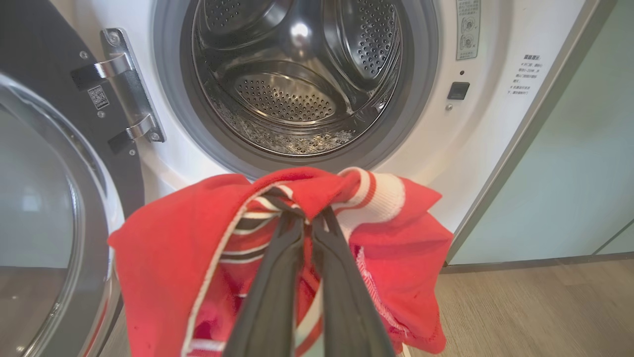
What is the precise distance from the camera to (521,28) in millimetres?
247

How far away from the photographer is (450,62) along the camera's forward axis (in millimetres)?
288

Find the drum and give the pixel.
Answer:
(296, 84)

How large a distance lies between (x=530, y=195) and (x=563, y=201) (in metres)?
0.086

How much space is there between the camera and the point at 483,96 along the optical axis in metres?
0.306

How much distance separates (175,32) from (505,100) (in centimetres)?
39.6

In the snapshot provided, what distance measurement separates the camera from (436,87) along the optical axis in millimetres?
308

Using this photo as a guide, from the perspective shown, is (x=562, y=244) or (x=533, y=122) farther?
(x=562, y=244)

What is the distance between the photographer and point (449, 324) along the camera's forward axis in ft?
1.786

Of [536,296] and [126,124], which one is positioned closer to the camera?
[126,124]

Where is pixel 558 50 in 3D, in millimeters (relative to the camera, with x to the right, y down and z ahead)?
(276, -135, 261)

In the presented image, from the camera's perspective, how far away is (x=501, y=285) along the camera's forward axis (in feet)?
2.034

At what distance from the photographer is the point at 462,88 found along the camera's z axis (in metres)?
0.307

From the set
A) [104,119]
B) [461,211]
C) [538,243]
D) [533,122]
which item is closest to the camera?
[104,119]

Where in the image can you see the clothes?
(168, 258)

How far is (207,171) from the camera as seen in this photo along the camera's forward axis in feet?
1.256

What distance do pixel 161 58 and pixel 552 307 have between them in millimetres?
946

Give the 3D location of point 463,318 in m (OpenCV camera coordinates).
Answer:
(0.345, 0.344, 0.554)

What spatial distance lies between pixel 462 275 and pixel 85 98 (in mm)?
818
